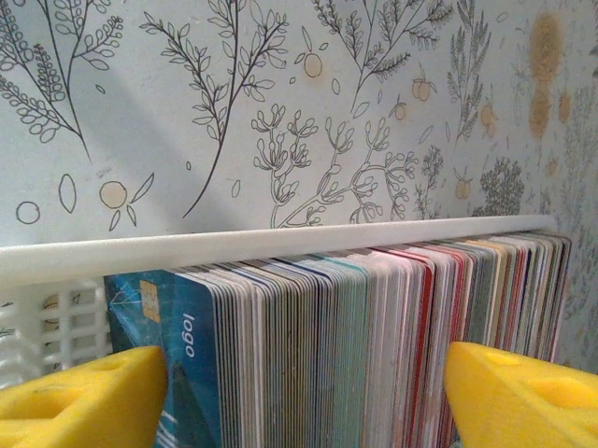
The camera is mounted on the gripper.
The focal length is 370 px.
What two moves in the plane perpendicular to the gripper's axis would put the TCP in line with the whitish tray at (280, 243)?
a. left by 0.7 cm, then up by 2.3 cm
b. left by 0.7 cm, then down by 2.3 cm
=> a
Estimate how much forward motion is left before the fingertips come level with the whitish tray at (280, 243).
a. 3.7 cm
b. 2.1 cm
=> b
